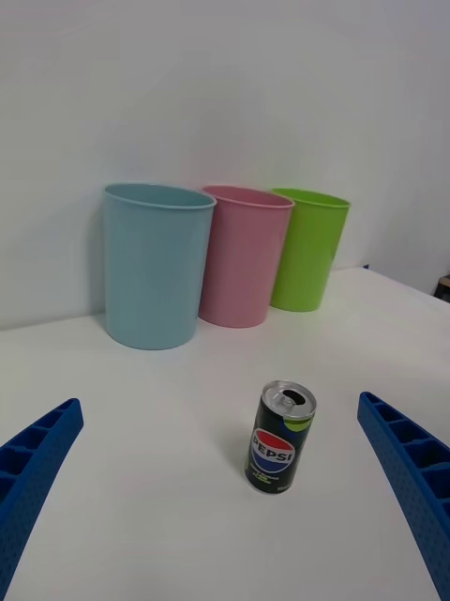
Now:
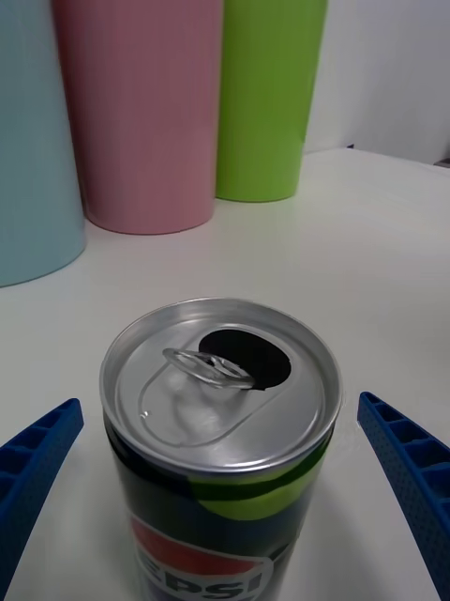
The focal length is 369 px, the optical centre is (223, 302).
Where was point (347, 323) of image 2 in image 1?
[336, 395]
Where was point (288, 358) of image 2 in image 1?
[305, 399]
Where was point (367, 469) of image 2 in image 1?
[331, 455]
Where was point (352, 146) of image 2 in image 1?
[367, 267]
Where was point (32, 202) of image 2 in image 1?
[185, 311]
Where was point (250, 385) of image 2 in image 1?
[295, 403]
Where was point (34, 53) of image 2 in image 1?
[204, 249]
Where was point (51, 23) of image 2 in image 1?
[210, 232]
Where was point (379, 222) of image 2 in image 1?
[370, 336]
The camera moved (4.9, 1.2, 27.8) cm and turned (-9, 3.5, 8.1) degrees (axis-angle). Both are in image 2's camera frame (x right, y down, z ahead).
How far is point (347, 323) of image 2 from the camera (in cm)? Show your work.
In image 1: (336, 395)
Lens distortion: small
With the camera's turn undone = (336, 395) rotated by (9, -3.5, -8.1) degrees = (317, 320)
Parallax in x = 317 - 347 = -30 px
Pixels from centre = 317 - 223 = 94 px
Depth = (focal length * move right - pixels from centre * move ahead) / parallax = (369 * 4.9 - 94 * 27.8) / (-30) = (1808.1 - 2613.2) / (-30) = -805.1 / (-30) = 26.8 cm
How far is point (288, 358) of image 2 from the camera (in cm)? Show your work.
In image 1: (305, 399)
Lens distortion: small
With the camera's turn undone = (305, 399) rotated by (9, -3.5, -8.1) degrees = (288, 328)
Parallax in y = 328 - 358 = -30 px
Pixels from centre = 328 - 302 = 26 px
Depth = (focal length * move down - pixels from centre * move ahead) / parallax = (369 * 1.2 - 26 * 27.8) / (-30) = (442.8 - 722.8) / (-30) = -280 / (-30) = 9.3 cm
